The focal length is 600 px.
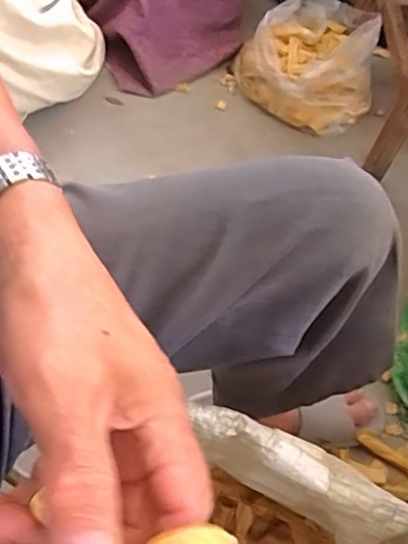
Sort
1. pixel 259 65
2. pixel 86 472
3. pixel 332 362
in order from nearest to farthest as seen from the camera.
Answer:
1. pixel 86 472
2. pixel 332 362
3. pixel 259 65

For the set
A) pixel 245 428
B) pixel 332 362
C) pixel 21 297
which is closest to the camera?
pixel 21 297

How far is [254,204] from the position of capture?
1.365 feet

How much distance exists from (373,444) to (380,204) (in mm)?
468

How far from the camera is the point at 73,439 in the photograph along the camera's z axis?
195 millimetres

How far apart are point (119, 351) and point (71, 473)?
0.049 meters

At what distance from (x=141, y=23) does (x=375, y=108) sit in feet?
1.558

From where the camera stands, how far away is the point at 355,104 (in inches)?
43.25

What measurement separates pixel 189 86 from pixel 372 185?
30.25 inches

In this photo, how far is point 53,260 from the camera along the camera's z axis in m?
0.235

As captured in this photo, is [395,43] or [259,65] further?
[259,65]

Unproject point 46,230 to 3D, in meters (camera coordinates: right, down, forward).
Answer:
(-0.065, -0.017, 0.246)

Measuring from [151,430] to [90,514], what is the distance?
0.042 meters

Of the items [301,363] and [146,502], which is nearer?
[146,502]

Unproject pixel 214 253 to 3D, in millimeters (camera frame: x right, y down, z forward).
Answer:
(7, -13, 417)

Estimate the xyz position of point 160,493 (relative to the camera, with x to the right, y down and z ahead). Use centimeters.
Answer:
(-1.6, 8.3, 22.5)

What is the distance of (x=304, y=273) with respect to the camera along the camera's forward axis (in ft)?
1.409

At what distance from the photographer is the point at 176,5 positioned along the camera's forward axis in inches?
45.23

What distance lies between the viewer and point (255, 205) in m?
0.416

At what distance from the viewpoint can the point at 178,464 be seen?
0.224 metres

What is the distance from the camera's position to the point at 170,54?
115.6 centimetres

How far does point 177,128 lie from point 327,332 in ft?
2.346

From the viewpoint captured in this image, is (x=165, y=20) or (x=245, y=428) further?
(x=165, y=20)
